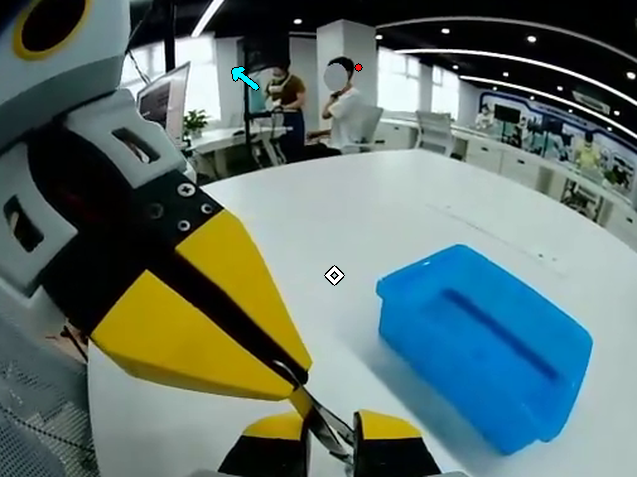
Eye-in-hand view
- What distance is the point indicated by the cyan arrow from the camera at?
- 3.4 meters
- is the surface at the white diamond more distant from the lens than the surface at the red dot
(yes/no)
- No
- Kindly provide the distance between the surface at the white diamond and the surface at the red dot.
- 4.0 meters
